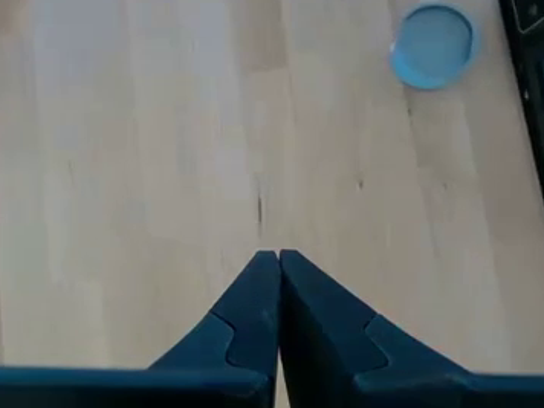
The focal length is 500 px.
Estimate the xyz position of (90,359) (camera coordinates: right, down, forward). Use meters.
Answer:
(-0.155, 0.133, 0.414)

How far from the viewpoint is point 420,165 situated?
429 mm

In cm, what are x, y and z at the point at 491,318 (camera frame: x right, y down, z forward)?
(17.5, 9.2, 41.6)

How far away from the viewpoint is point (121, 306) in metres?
0.418

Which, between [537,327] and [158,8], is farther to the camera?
[158,8]

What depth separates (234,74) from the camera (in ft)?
1.438

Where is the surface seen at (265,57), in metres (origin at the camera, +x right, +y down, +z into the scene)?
(-0.007, -0.131, 0.440)

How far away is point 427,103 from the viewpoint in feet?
1.427

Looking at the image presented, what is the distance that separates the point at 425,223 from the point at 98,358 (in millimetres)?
298

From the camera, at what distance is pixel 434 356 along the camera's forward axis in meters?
0.065

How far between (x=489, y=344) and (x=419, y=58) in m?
0.237

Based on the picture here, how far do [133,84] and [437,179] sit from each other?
0.279 meters

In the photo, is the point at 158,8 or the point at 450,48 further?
the point at 158,8

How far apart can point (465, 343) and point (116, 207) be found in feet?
1.019

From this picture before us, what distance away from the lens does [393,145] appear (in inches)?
16.97

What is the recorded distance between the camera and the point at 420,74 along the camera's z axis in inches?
16.23

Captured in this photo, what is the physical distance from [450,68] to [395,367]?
39.3 cm

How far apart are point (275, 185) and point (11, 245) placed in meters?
0.242

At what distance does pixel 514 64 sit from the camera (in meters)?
0.444

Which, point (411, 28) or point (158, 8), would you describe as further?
point (158, 8)

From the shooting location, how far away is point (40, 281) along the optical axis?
0.421 m
